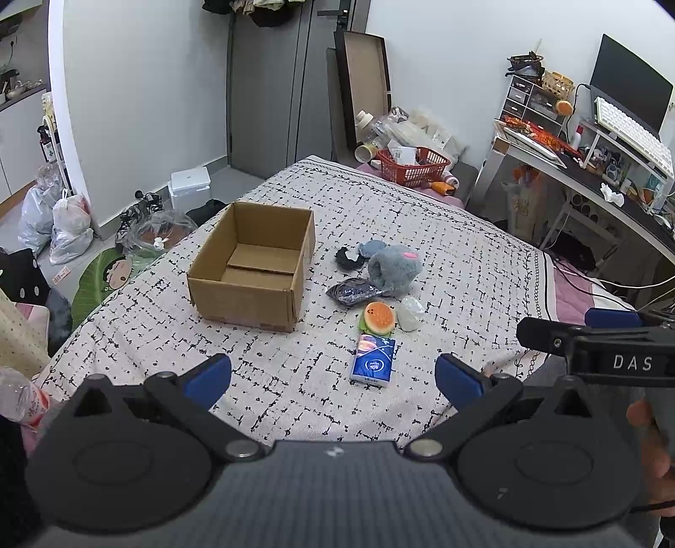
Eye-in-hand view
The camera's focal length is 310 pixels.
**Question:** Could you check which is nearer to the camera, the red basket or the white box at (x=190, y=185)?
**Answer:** The red basket.

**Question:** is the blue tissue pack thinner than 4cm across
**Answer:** No.

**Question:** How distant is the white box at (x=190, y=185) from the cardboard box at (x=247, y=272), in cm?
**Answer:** About 102.2cm.

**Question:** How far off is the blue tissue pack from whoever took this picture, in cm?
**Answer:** About 41.2cm.

